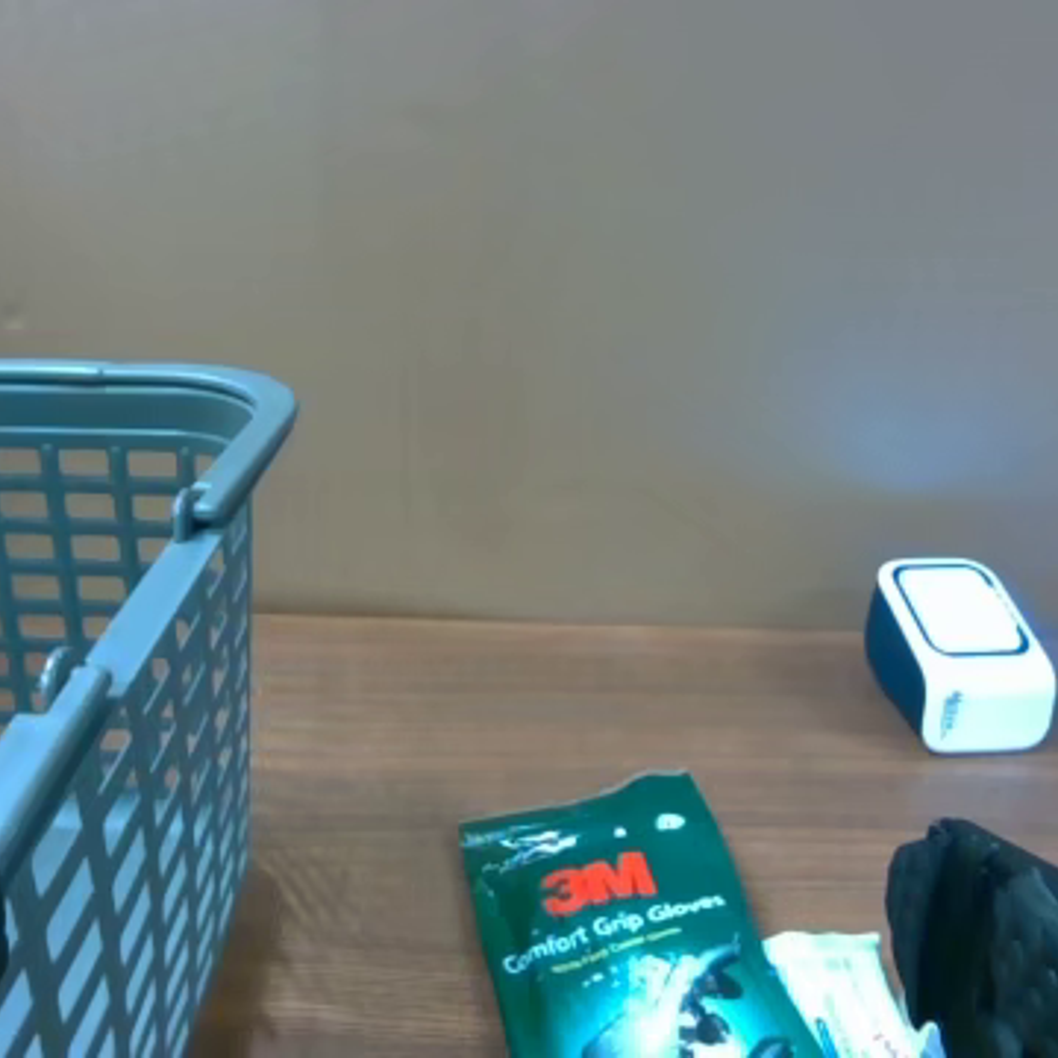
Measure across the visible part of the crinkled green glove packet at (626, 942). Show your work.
Physical size: about 12.6 cm
Opposite edges: (493, 978), (746, 911)
Size in pixels = sqrt((746 - 493)^2 + (978 - 911)^2) = 262 px
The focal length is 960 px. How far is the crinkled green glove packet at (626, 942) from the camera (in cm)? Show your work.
Distance = focal length * physical size / size in pixels = 960 * 12.6 / 262 = 46.2 cm
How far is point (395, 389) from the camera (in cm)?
71.7
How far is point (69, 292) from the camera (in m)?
0.703
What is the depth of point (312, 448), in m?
0.742
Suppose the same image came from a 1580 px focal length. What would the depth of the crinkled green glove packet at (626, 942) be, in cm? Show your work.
Distance = focal length * physical size / size in pixels = 1580 * 12.6 / 262 = 76.0 cm
